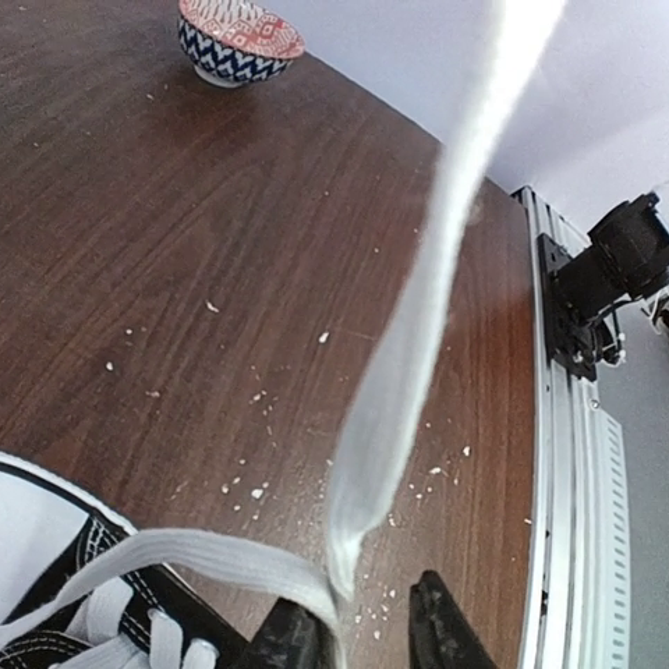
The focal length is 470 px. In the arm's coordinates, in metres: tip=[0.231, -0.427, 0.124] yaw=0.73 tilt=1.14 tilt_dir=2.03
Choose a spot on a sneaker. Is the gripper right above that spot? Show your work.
Sneaker: pixel (2, 533)
Spot straight below the gripper: (230, 612)
Gap right in the picture ≈ -0.092 m
Gap up in the picture ≈ 0.004 m
Picture right, in the arm's axes = (cos(yaw), sin(yaw)) = (cos(0.73), sin(0.73)) = (0.745, 0.667)
Picture up, in the arm's axes = (-sin(yaw), cos(yaw)) = (-0.667, 0.745)
Move = gap right * picture right + gap up * picture up = -0.092 * (0.745, 0.667) + 0.004 * (-0.667, 0.745) = (-0.071, -0.058) m
Target = tip + move = (0.231, -0.427) + (-0.071, -0.058) = (0.160, -0.485) m
Distance to move = sqrt((-0.071)^2 + (-0.058)^2) = 0.092 m
Lined up (within 0.02 m)? 0.092 >= 0.02, so no
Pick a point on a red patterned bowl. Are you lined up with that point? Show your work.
Red patterned bowl: pixel (258, 55)
Spot straight below the gripper: (230, 612)
Gap right in the picture ≈ -0.071 m (as if seen from straight overhead; perspective puts the point's pixel right of the landing spot)
Gap up in the picture ≈ 0.347 m
Picture right, in the arm's axes = (cos(yaw), sin(yaw)) = (cos(0.73), sin(0.73)) = (0.745, 0.667)
Picture up, in the arm's axes = (-sin(yaw), cos(yaw)) = (-0.667, 0.745)
Move = gap right * picture right + gap up * picture up = -0.071 * (0.745, 0.667) + 0.347 * (-0.667, 0.745) = (-0.284, 0.211) m
Target = tip + move = (0.231, -0.427) + (-0.284, 0.211) = (-0.053, -0.216) m
Distance to move = sqrt((-0.284)^2 + 0.211^2) = 0.354 m
Lined up (within 0.02 m)? 0.354 >= 0.02, so no
